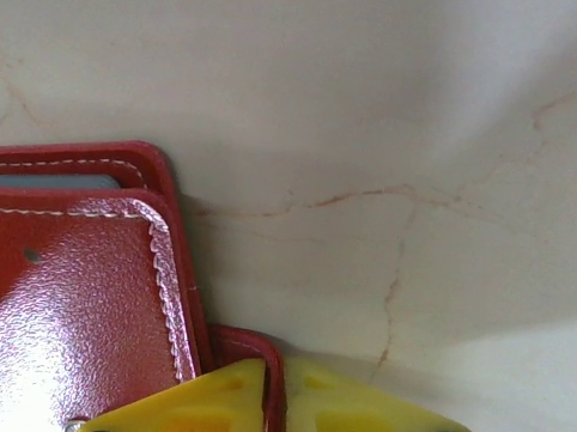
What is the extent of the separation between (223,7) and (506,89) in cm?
4.0

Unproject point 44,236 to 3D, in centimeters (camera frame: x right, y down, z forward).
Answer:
(-4.1, 0.3, 7.6)

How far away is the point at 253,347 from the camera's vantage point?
9.2 centimetres

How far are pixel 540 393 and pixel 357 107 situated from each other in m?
0.063

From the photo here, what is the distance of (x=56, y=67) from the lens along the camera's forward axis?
0.246 ft

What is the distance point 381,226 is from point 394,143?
0.56 inches

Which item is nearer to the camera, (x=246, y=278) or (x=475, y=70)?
(x=475, y=70)

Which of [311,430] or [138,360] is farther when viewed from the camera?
[138,360]

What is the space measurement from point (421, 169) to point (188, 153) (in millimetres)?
37

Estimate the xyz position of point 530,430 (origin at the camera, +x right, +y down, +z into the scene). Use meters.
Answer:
(0.046, 0.041, 0.091)

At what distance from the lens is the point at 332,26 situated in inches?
2.51

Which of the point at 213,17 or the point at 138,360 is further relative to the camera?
the point at 138,360

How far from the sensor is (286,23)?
6.5 centimetres

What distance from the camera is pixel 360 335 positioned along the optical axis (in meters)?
0.089

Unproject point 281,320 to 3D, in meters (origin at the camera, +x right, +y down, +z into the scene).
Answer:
(-0.001, 0.020, 0.091)

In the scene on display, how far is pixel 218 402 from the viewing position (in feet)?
0.235

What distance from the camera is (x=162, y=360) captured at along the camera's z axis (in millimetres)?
87

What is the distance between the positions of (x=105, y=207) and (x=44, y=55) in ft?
0.089

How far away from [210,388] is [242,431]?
0.014 m

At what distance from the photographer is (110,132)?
7.9 centimetres

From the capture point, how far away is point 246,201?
0.080 m
